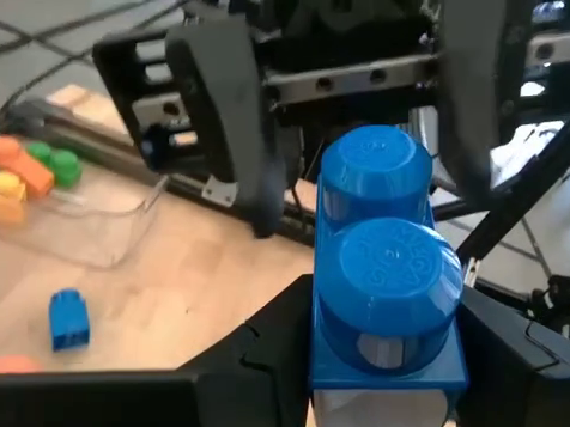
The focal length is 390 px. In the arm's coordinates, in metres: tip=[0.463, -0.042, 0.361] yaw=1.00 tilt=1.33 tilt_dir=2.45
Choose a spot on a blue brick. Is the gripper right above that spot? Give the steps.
Blue brick: at (70, 318)
Going straight down, the gripper lands at: (370, 286)
Error right in the picture ~ -0.156 m
Error up in the picture ~ 0.175 m, ignoring height (the point only appears below the landing spot because of the viewpoint)
Picture right, in the arm's axes = (cos(yaw), sin(yaw)) = (cos(1.00), sin(1.00)) = (0.540, 0.841)
Picture up, in the arm's axes = (-sin(yaw), cos(yaw)) = (-0.841, 0.540)
Move = error right * picture right + error up * picture up = -0.156 * (0.540, 0.841) + 0.175 * (-0.841, 0.540) = (-0.231, -0.037) m
New position = tip + move = (0.463, -0.042) + (-0.231, -0.037) = (0.232, -0.079) m
Distance to move = sqrt((-0.231)**2 + (-0.037)**2) = 0.234 m
Lined up (within 0.02 m)? 0.234 >= 0.02, so no
